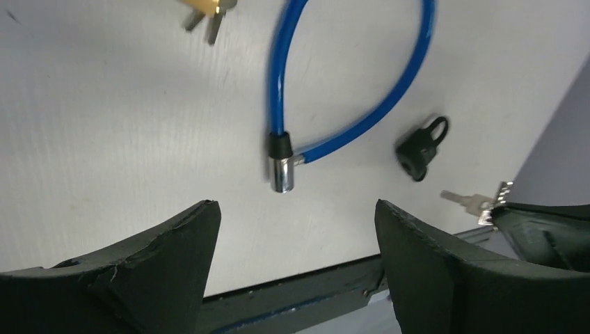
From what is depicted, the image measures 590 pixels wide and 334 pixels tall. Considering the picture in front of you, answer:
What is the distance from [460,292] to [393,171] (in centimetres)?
35.8

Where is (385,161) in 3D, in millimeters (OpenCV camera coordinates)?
(103, -5, 400)

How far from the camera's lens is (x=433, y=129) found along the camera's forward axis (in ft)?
1.308

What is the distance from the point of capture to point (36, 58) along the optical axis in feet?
0.588

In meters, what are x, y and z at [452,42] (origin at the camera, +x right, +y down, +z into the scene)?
(0.176, -0.152, 0.367)

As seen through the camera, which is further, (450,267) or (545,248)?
(545,248)

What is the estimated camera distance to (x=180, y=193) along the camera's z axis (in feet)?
0.879

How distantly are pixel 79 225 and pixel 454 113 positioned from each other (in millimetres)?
457

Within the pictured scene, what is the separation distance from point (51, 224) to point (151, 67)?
0.485ft

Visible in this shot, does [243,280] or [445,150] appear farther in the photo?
[445,150]

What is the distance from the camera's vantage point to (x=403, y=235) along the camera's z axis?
10.6 cm

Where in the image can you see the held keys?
(476, 202)

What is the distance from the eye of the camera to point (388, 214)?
0.408 feet

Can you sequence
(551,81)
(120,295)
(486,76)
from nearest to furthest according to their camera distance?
(120,295), (486,76), (551,81)

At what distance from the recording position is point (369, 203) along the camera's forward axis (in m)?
0.424

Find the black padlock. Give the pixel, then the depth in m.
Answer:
(421, 146), 0.384 m

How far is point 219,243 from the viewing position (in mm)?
321

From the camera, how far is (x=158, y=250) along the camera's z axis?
0.083 m

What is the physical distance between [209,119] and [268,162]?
0.077 metres
